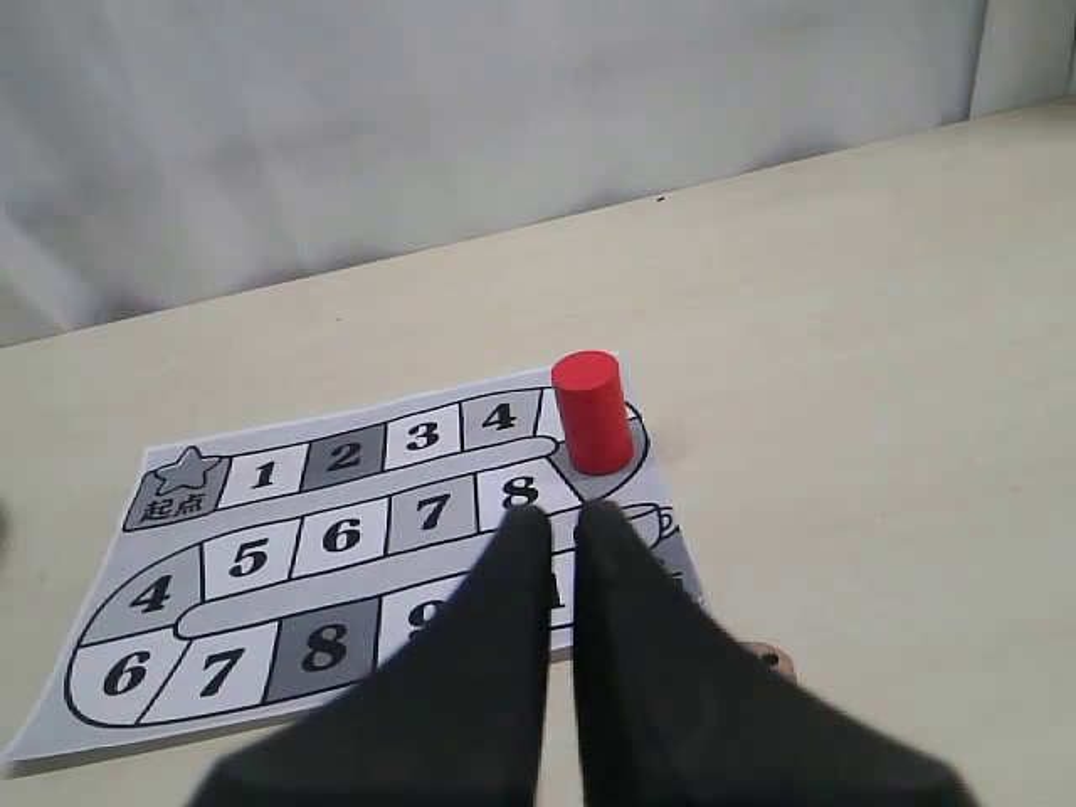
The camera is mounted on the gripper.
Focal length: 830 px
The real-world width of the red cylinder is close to 3.1 cm.
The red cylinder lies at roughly 39.1 cm from the camera.
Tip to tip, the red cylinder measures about 6.1 cm.
